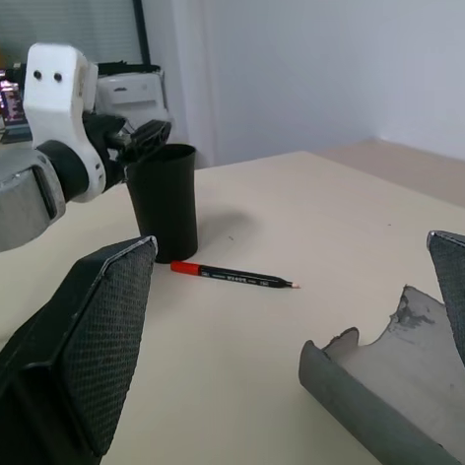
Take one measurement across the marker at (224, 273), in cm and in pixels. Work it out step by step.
True size ≈ 14.1 cm
Endpoints: (170, 265), (300, 286)
Size in pixels = sqrt((300 - 170)^2 + (286 - 265)^2) = 132 px
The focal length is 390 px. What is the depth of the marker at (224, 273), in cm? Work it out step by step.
Depth = focal length * true size / size in pixels = 390 * 14.1 / 132 = 41.7 cm
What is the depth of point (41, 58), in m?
0.281
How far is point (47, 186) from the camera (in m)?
0.268
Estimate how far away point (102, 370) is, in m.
0.068
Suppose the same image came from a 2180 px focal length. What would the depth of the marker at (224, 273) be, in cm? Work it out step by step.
Depth = focal length * true size / size in pixels = 2180 * 14.1 / 132 = 232.9 cm
